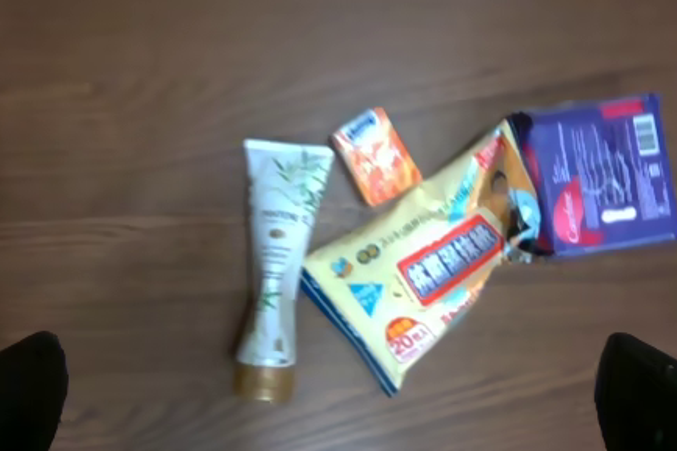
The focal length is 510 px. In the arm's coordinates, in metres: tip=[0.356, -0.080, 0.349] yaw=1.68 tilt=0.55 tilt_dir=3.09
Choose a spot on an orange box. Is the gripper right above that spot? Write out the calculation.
Orange box: at (370, 147)
Going straight down, the gripper lands at: (279, 257)
Gap right in the picture ≈ 0.076 m
Gap up in the picture ≈ 0.094 m
Picture right, in the arm's axes = (cos(yaw), sin(yaw)) = (cos(1.68), sin(1.68)) = (-0.109, 0.994)
Picture up, in the arm's axes = (-sin(yaw), cos(yaw)) = (-0.994, -0.109)
Move = gap right × picture right + gap up × picture up = 0.076 × (-0.109, 0.994) + 0.094 × (-0.994, -0.109) = (-0.102, 0.065) m
Goal = tip + move = (0.356, -0.080) + (-0.102, 0.065) = (0.254, -0.015) m
Distance to move = √((-0.102)² + 0.065²) = 0.121 m
Lined up (within 0.02 m)? 0.121 ≥ 0.02, so no
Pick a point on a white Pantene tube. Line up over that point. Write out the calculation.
White Pantene tube: at (286, 166)
Going straight down, the gripper lands at: (279, 257)
Gap right in the picture ≈ 0.005 m
Gap up in the picture ≈ 0.078 m
Picture right, in the arm's axes = (cos(yaw), sin(yaw)) = (cos(1.68), sin(1.68)) = (-0.109, 0.994)
Picture up, in the arm's axes = (-sin(yaw), cos(yaw)) = (-0.994, -0.109)
Move = gap right × picture right + gap up × picture up = 0.005 × (-0.109, 0.994) + 0.078 × (-0.994, -0.109) = (-0.078, -0.004) m
Goal = tip + move = (0.356, -0.080) + (-0.078, -0.004) = (0.278, -0.084) m
Distance to move = √((-0.078)² + (-0.004)²) = 0.078 m
Lined up to begin with (within 0.02 m)? 0.078 ≥ 0.02, so no
